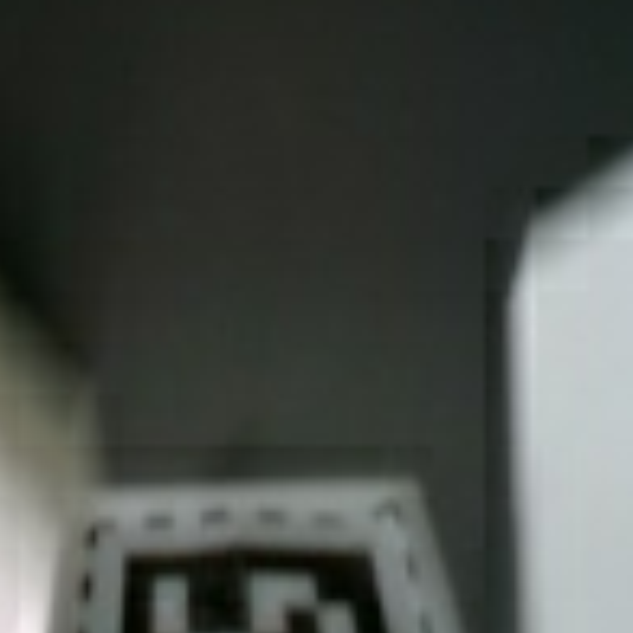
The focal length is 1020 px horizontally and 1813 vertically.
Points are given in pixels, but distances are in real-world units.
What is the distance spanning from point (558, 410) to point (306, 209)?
5.3 cm

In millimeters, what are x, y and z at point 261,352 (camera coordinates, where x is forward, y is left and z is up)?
(161, 9, -3)

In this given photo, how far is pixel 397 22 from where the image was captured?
158mm

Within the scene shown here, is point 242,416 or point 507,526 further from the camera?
point 507,526

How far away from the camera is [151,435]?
0.517 feet

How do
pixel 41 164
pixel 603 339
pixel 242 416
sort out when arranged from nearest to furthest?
pixel 41 164
pixel 242 416
pixel 603 339

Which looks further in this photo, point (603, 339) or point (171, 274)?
point (603, 339)

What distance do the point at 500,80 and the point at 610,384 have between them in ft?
0.132

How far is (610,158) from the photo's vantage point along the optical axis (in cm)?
17.7

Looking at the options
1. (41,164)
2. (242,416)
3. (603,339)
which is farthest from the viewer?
(603,339)

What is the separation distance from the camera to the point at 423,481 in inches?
6.99

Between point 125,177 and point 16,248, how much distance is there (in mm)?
17

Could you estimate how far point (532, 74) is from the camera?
16.8 cm

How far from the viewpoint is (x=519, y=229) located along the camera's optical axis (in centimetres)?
17.3

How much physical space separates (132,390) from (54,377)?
1.3 cm

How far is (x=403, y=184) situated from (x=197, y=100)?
0.116ft

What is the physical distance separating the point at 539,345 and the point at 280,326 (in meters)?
0.046

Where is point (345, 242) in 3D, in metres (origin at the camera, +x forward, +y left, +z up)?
(0.162, -0.005, 0.007)

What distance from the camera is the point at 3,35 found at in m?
0.136

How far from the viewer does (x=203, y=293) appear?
15.5 cm

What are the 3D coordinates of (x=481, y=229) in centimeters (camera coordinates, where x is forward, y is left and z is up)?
(17.1, -2.7, 0.8)

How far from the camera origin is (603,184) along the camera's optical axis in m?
0.177
